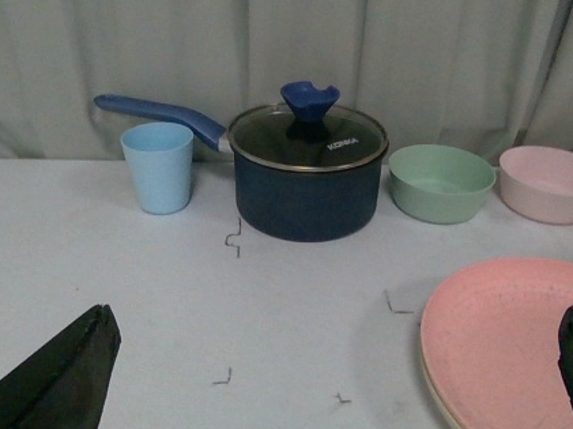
The real-world width of the green bowl is close to 11.3 cm.
The camera sees the green bowl at a depth of 65.9 cm.
The distance between the lens and the pink plate at [490, 320] is 44.8 cm.
